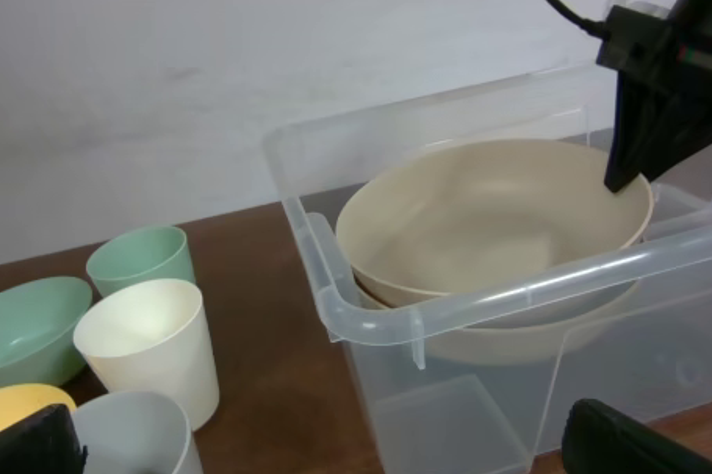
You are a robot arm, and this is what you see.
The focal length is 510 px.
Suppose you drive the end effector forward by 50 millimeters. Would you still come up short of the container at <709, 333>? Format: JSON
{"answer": true}
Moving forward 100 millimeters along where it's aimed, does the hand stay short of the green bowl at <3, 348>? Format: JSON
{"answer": true}
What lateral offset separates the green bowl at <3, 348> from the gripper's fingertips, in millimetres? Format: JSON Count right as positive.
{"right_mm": -278}
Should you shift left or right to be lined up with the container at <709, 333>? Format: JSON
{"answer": "right"}
